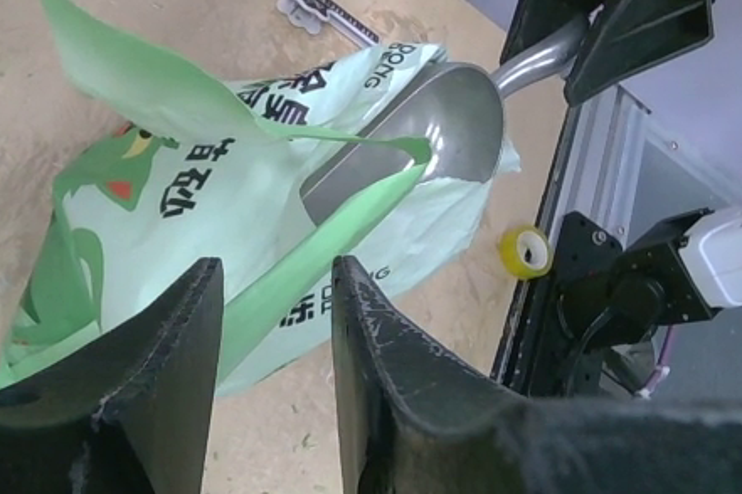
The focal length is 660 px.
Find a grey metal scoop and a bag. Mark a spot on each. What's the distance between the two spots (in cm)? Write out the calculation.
Grey metal scoop: pixel (451, 103), depth ≈ 29.6 cm
Bag: pixel (201, 175), depth ≈ 28.8 cm
Gap across the image ≈ 11.6 cm
Depth gap = 29.6 − 28.8 = 0.8 cm
Total distance = √(gap across the image² + depth gap²) = √(11.6² + 0.8²) = 11.6 cm
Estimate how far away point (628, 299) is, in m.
0.498
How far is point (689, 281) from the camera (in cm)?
46.1
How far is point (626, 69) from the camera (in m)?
0.339
